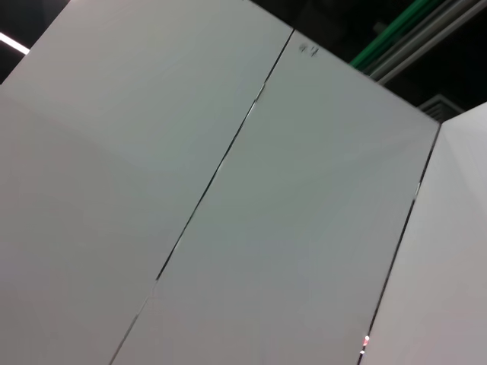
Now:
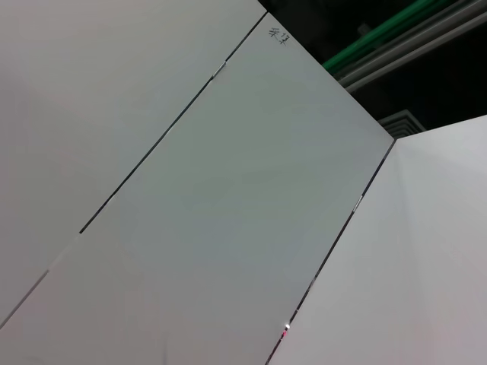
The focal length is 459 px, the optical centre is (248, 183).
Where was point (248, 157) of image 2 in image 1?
[303, 167]
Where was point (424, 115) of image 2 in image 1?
[458, 96]
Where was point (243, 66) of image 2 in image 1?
[282, 84]
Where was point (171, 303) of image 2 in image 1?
[260, 316]
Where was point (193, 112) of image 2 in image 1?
[245, 136]
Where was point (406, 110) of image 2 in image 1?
[439, 95]
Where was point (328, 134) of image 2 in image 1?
[374, 131]
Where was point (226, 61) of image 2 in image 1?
[265, 83]
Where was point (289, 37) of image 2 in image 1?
[318, 49]
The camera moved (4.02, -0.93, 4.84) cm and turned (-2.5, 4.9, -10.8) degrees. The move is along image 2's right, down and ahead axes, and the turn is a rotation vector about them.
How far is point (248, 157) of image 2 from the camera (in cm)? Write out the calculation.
In image 1: (303, 167)
Lens distortion: small
Corrected for the turn = (303, 167) rotated by (2.5, -4.9, 10.8) degrees = (268, 154)
Parallax in x = 268 − 248 = 20 px
Pixels from centre = 268 − 248 = 20 px
Depth = (focal length × move right − pixels from centre × move ahead) / parallax = (459 × 4.02 − 20 × 4.84) / 20 = (1845.18 − 96.8) / 20 = 1748.38 / 20 = 87.4 cm
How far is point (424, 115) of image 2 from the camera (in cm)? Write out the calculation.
In image 1: (458, 96)
Lens distortion: small
Corrected for the turn = (458, 96) rotated by (2.5, -4.9, 10.8) degrees = (428, 115)
Parallax in x = 428 − 424 = 4 px, too small to triangulate
Estimated depth ≈ 309.2 cm
